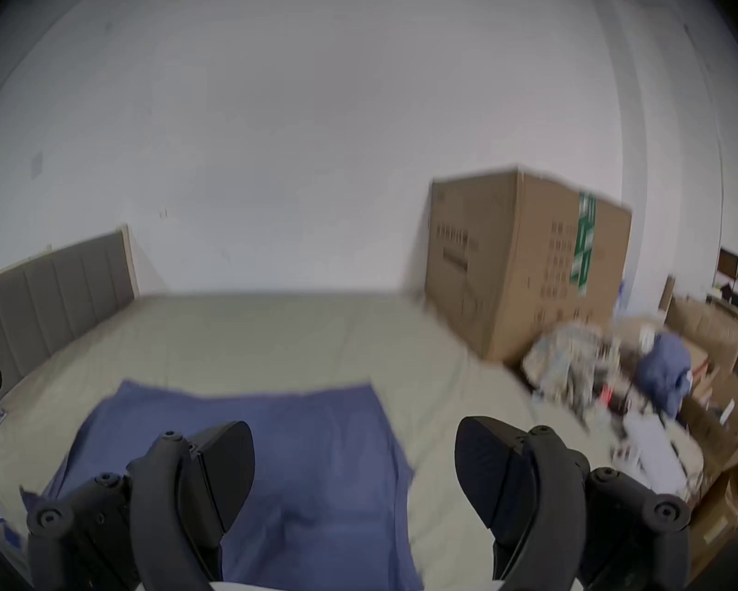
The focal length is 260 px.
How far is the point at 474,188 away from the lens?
70.9 cm

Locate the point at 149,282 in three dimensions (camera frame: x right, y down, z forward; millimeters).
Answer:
(-1149, -77, 1059)

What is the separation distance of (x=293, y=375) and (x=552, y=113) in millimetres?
1682

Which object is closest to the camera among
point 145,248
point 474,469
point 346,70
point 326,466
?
point 474,469

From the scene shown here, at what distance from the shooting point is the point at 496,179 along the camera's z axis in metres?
0.588

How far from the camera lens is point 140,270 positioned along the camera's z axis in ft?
3.382

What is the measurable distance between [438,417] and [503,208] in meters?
0.507

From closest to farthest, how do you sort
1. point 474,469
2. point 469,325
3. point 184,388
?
point 474,469 → point 184,388 → point 469,325

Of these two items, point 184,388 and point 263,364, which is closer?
point 184,388

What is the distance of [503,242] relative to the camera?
58.7 centimetres

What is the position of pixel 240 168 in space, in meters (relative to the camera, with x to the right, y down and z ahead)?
(-0.545, -0.550, 0.959)

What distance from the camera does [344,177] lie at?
1.028m

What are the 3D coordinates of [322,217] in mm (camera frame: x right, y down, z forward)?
(-198, -331, 1076)

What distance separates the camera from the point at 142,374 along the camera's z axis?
49.4 centimetres

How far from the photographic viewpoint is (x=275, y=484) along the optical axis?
0.311 meters

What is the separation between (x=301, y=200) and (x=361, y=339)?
2.140 ft

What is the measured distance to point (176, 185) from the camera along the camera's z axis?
0.934 meters

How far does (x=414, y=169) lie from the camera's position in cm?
104.2

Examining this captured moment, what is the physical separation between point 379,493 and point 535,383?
456mm

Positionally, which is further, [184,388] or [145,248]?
[145,248]

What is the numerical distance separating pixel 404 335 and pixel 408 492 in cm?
51.4

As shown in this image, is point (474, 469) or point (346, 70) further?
point (346, 70)

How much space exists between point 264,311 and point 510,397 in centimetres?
83.8
